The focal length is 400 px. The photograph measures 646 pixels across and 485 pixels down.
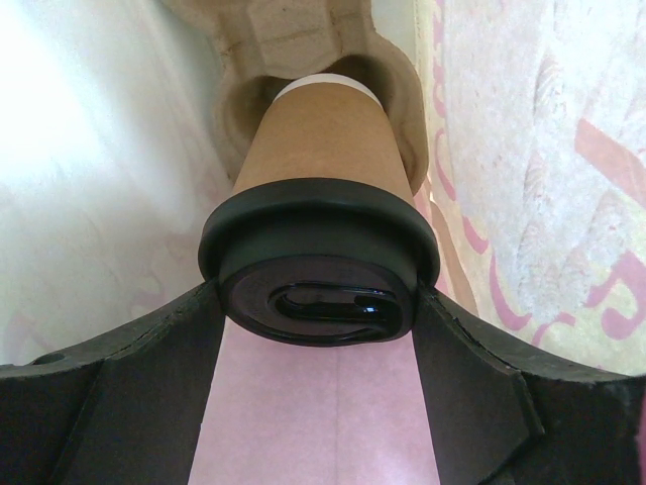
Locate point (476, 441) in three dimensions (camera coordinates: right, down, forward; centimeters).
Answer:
(3.0, 4.1, 8.0)

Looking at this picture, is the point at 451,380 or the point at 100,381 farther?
the point at 451,380

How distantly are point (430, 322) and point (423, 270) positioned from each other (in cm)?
2.8

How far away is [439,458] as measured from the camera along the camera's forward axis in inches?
4.29

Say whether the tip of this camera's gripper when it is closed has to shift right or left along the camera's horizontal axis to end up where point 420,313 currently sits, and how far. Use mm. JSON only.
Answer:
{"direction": "right", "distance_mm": 35}

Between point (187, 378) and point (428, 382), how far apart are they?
7.0cm

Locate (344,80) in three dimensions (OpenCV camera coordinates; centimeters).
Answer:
(0.7, -8.0, 19.8)

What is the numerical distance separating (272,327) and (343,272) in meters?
0.045

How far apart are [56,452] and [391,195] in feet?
0.341

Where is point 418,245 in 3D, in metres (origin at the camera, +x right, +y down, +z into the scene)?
(0.029, 0.002, 0.133)

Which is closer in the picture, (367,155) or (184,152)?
(367,155)

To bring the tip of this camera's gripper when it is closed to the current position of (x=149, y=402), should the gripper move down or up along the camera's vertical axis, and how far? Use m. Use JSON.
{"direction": "down", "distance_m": 0.018}

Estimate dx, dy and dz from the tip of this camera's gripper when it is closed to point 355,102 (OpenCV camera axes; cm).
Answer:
(1.7, -8.1, 3.1)

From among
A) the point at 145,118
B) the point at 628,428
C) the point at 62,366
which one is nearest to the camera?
the point at 628,428

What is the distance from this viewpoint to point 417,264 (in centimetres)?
13.8

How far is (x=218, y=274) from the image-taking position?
0.138m

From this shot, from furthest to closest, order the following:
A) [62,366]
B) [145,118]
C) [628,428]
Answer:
[145,118] > [62,366] > [628,428]

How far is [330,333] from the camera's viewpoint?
6.00 inches

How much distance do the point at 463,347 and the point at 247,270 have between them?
0.218 ft

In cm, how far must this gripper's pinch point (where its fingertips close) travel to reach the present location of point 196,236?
13.8

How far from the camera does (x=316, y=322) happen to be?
5.65 inches

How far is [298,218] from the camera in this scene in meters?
0.123

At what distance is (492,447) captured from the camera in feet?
0.239

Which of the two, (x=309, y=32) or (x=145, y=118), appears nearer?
(x=309, y=32)

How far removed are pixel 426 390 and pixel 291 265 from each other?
0.188 ft

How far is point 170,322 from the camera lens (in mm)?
100

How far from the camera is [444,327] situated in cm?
10.2
